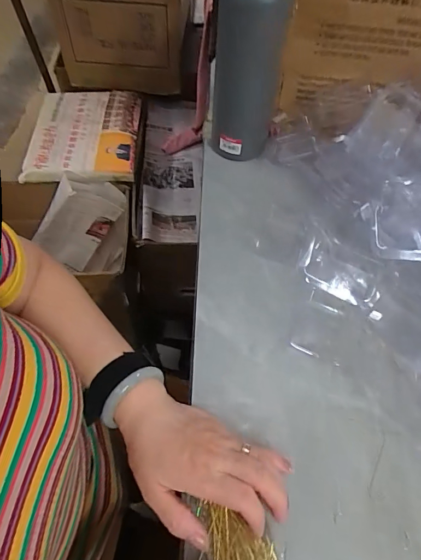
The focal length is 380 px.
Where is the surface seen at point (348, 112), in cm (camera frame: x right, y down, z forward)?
(20.3, -24.8, 56.9)

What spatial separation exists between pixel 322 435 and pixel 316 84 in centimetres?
46.5

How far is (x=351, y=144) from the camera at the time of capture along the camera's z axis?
0.488 meters

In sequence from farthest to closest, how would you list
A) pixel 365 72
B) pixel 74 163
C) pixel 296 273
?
pixel 74 163, pixel 365 72, pixel 296 273

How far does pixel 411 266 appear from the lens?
1.477ft

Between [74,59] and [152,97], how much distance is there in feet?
0.802

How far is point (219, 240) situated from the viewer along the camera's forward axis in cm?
49.0

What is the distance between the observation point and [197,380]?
0.396m

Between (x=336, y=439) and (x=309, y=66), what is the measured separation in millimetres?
473

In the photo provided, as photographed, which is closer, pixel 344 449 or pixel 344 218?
pixel 344 449

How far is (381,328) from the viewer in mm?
432

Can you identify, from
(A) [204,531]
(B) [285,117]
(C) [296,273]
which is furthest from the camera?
(B) [285,117]

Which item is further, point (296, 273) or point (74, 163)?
point (74, 163)

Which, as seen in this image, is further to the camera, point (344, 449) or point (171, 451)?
point (344, 449)

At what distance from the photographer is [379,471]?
13.91 inches

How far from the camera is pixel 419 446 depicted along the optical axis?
0.363m

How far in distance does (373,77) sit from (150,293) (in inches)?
31.31

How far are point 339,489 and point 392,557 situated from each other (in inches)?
2.39

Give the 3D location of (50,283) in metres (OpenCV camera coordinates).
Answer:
(-0.164, 0.003, 0.393)

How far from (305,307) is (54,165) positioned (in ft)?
2.608

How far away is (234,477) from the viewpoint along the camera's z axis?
0.986 ft

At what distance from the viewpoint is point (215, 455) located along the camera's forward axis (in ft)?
1.019

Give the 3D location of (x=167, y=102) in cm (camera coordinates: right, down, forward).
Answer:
(-13.1, -54.2, 117.2)
